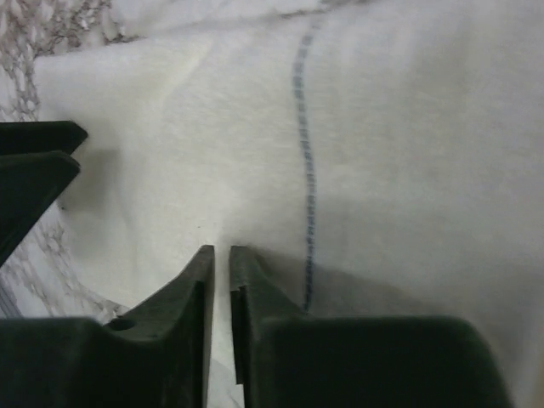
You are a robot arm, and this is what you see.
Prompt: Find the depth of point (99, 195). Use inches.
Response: 8.6 inches from the camera.

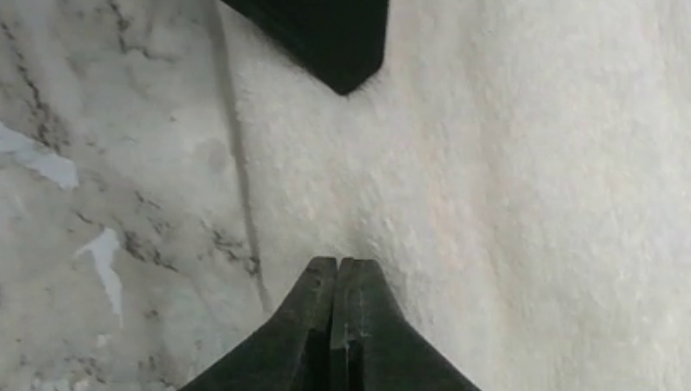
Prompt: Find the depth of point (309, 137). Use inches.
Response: 6.5 inches from the camera.

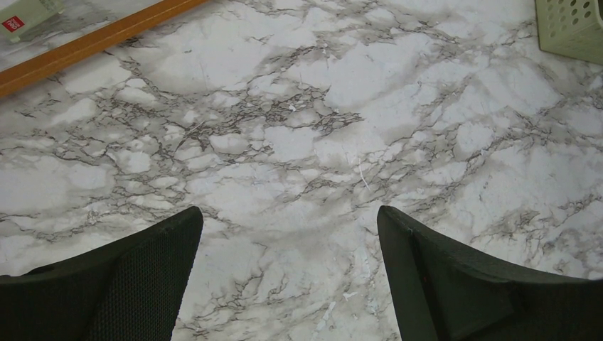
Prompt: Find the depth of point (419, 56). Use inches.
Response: 16.6 inches from the camera.

